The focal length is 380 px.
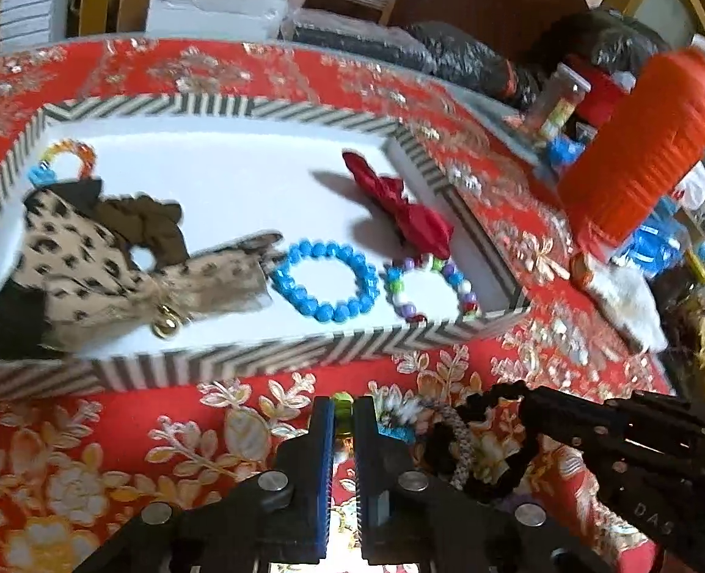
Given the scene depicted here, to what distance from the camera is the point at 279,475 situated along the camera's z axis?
2.92 inches

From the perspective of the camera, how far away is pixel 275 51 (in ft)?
1.581

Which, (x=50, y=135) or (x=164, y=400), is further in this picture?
(x=50, y=135)

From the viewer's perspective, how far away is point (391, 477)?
0.076 meters

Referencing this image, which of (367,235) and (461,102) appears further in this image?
(461,102)

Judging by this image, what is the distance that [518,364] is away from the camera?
24.7 centimetres

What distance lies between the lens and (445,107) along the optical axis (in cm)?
56.3

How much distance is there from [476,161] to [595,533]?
431 millimetres

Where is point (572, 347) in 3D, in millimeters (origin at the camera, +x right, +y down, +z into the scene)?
(192, 50, 285)

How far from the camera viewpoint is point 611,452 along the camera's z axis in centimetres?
12.5

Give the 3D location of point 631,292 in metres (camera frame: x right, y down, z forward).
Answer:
(0.320, 0.001, 0.344)

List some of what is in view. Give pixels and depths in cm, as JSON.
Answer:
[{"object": "striped tray", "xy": [247, 368], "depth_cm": 16.0}]

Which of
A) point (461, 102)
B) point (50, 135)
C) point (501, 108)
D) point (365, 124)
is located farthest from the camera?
point (501, 108)

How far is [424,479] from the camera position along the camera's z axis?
0.241 ft

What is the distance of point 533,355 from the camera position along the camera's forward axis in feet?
0.850

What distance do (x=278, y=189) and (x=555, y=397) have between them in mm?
227

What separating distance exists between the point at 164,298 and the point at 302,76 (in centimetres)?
40.6

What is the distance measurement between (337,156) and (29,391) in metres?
0.295
